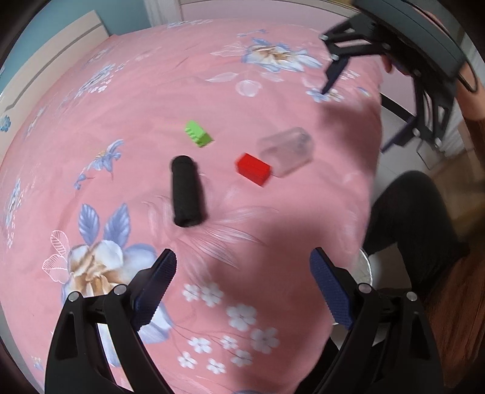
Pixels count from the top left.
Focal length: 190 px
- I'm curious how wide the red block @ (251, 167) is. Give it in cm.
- My estimate is 2.6 cm.
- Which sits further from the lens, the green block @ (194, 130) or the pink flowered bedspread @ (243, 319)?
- Looks like the green block.
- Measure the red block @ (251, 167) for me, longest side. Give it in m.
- Best guess, 0.041 m.
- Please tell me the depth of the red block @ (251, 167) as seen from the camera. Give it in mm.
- Somewhere near 211 mm.
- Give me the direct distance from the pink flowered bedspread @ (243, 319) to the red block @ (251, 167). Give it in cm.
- My estimate is 16.7 cm.
